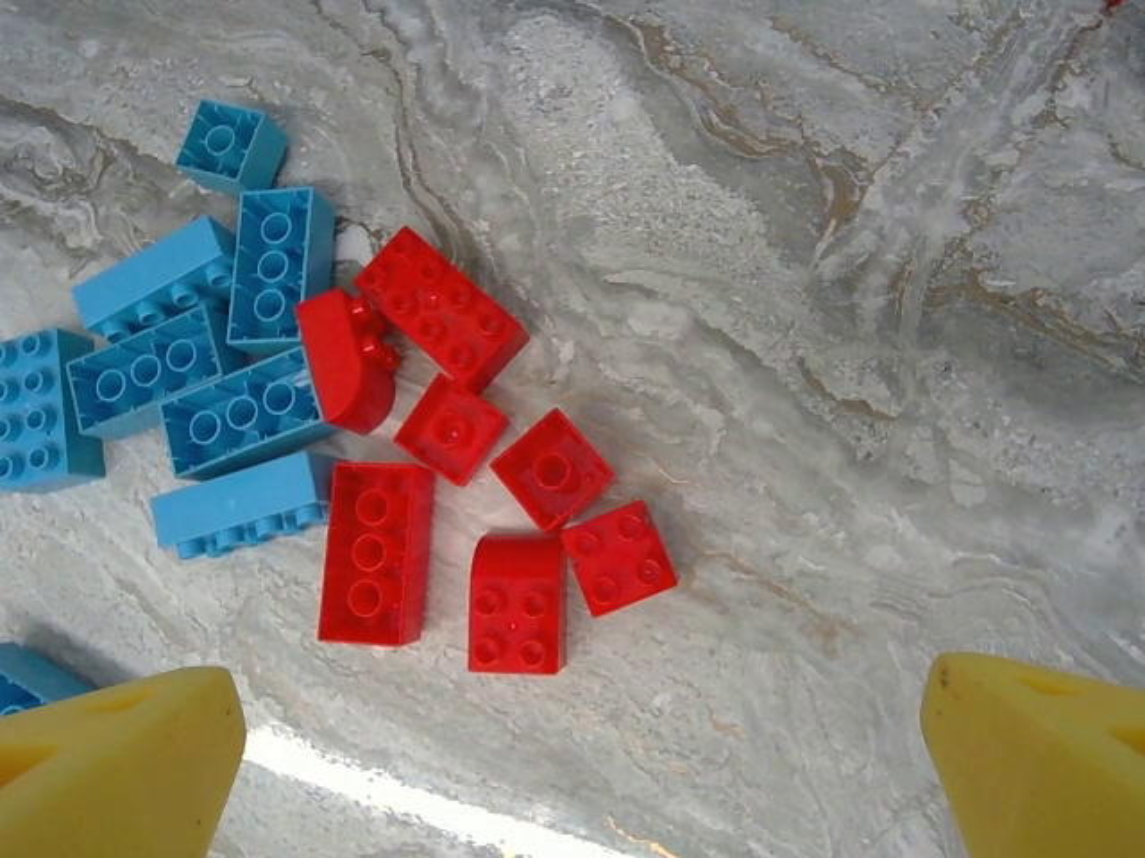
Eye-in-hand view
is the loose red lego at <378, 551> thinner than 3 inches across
yes
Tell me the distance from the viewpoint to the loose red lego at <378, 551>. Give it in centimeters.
25 centimeters
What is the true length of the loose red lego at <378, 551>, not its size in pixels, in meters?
0.06 meters
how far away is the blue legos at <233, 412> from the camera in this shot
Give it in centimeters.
27 centimeters
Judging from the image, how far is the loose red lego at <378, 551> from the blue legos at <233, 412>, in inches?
3 inches
